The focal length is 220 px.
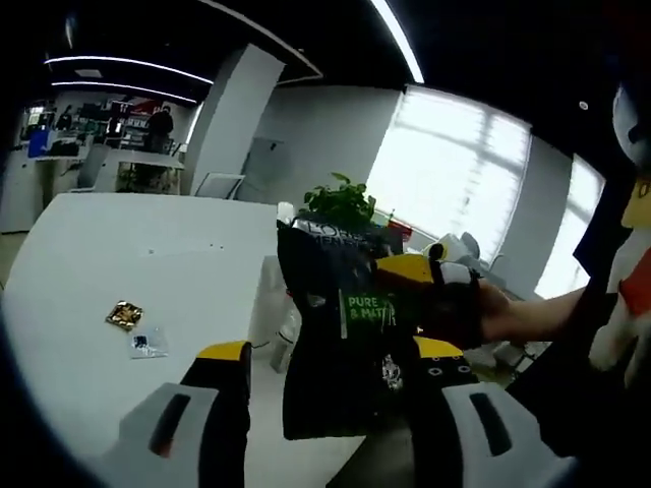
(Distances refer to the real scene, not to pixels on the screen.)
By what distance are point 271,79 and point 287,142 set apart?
107.8 centimetres

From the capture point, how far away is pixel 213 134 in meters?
2.193

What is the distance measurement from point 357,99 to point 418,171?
4.518 ft

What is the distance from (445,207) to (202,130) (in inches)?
123.37

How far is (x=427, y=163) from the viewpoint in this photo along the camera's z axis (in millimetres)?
2193

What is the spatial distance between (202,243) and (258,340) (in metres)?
0.432

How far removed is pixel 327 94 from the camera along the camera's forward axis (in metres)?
2.732

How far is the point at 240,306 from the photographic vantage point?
1.330 ft

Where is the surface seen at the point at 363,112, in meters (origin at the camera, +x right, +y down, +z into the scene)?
(0.451, -1.766, 2.491)

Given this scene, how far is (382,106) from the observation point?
2359mm

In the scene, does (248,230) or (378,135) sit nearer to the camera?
(248,230)

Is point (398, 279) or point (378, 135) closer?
point (398, 279)

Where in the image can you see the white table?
(81, 254)

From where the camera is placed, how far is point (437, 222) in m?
2.190

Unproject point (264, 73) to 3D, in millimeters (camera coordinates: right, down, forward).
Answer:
(-914, -2373, 2209)

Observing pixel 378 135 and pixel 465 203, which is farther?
pixel 378 135

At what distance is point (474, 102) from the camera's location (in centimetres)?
175.9

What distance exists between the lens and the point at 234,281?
1.569 ft

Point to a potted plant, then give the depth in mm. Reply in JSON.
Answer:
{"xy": [341, 201], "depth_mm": 996}
